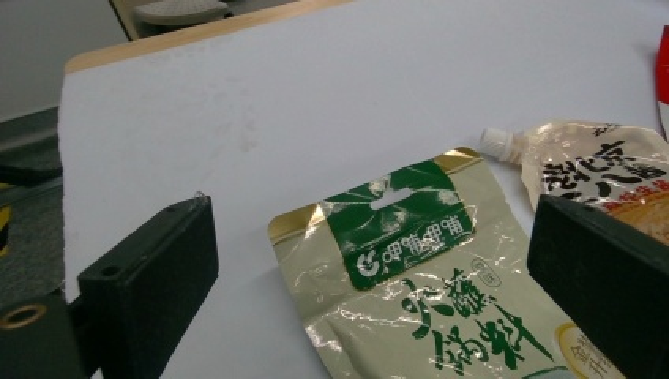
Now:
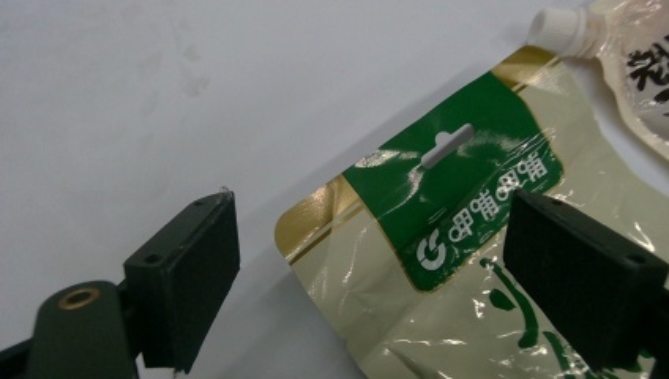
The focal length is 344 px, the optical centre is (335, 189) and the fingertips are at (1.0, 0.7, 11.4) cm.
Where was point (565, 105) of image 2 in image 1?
[483, 188]
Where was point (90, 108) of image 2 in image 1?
[179, 149]
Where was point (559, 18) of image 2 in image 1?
[494, 134]
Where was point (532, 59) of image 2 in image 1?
[462, 155]
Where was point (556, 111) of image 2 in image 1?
[475, 191]
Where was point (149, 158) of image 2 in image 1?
[206, 184]
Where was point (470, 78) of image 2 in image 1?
[418, 160]
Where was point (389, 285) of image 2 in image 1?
[333, 277]
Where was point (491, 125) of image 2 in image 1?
[425, 192]
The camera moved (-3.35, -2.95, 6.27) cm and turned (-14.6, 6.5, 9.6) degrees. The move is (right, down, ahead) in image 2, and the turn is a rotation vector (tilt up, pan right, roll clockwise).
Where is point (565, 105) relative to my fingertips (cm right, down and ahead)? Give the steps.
Same point in image 1: (483, 188)
Lens distortion: small
With the camera's turn undone = (483, 188) rotated by (14.6, -6.5, -9.6) degrees = (434, 79)
Disparity in x = 434 − 565 = -131 px
Pixels from centre = 434 − 335 = 99 px
Depth = (focal length × move right − pixels from centre × move ahead) / disparity = (344 × (-3.35) − 99 × 6.27) / (-131) = (-1152.4 − 620.73) / (-131) = -1773.13 / (-131) = 13.5 cm
Right of the camera ≈ 9.2 cm
Down from the camera ≈ -3.4 cm
From the fingertips = (right, down, depth) − fingertips = (9.2, -3.4, 13.5) − (1.0, 0.7, 11.4) = (8.2, -4.1, 2.1) cm
Between the fingers? no
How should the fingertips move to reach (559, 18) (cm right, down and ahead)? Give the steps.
Same point in image 1: (494, 134)
Lens distortion: small
With the camera's turn undone = (494, 134) rotated by (14.6, -6.5, -9.6) degrees = (441, 19)
Disparity in x = 441 − 559 = -118 px
Pixels from centre = 441 − 335 = 106 px
Depth = (focal length × move right − pixels from centre × move ahead) / disparity = (344 × (-3.35) − 106 × 6.27) / (-118) = (-1152.4 − 664.62) / (-118) = -1817.02 / (-118) = 15.4 cm
Right of the camera ≈ 10.2 cm
Down from the camera ≈ -7.8 cm
From the fingertips = (right, down, depth) − fingertips = (10.2, -7.8, 15.4) − (1.0, 0.7, 11.4) = (9.2, -8.5, 4.0) cm
Between the fingers? no
